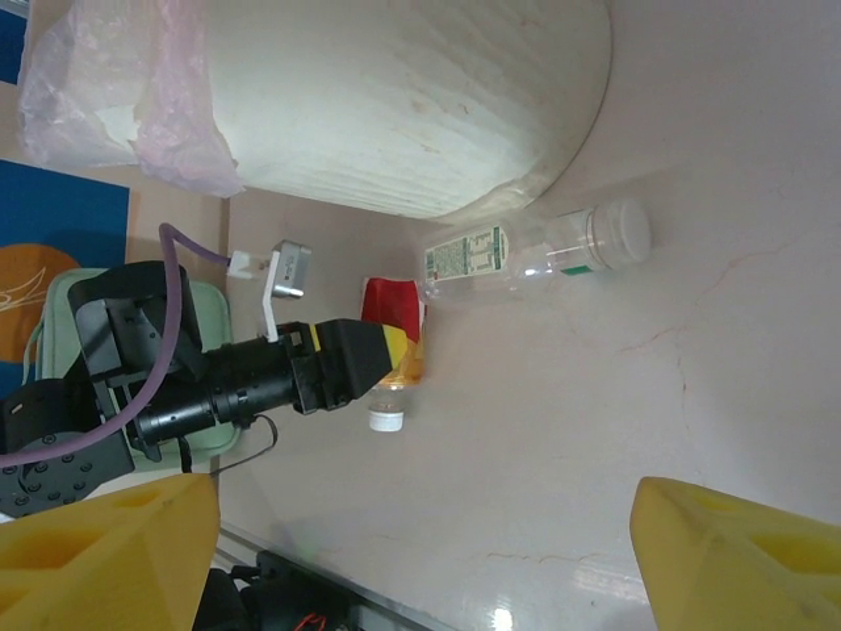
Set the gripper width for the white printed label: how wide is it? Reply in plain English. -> Edge to edge, the white printed label spans 2.8 cm.
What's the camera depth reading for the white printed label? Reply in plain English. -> In this image, the depth of the white printed label is roughly 35.0 cm.
